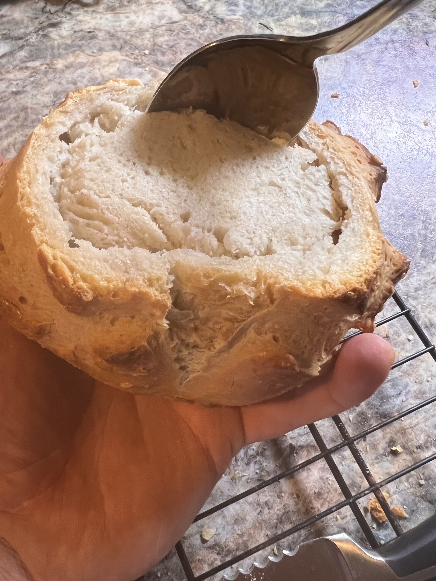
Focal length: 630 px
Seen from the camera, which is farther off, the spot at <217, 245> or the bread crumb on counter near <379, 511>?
The bread crumb on counter near <379, 511>
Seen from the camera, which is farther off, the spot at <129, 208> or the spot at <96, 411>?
The spot at <96, 411>
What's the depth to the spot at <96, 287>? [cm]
18.9 cm
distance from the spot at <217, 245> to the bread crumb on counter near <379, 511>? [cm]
14.0 cm
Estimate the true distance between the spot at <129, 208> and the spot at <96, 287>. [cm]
2.9 cm
